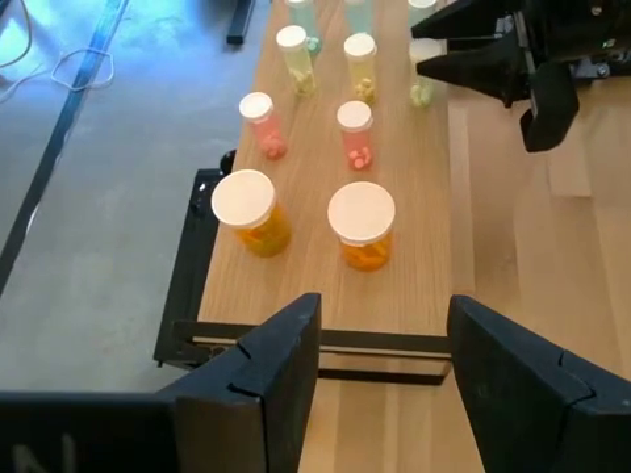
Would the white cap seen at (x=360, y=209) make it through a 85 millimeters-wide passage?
Yes.

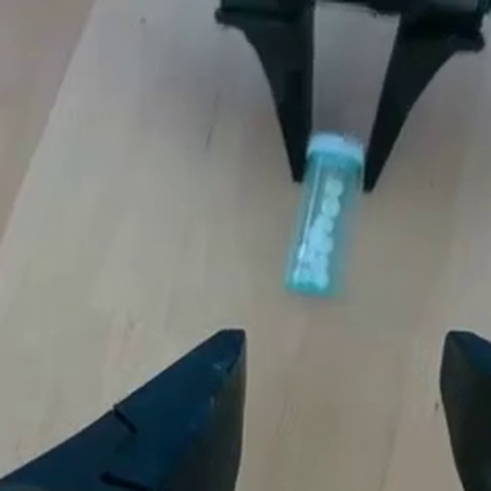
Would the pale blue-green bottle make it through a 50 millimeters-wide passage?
Yes.

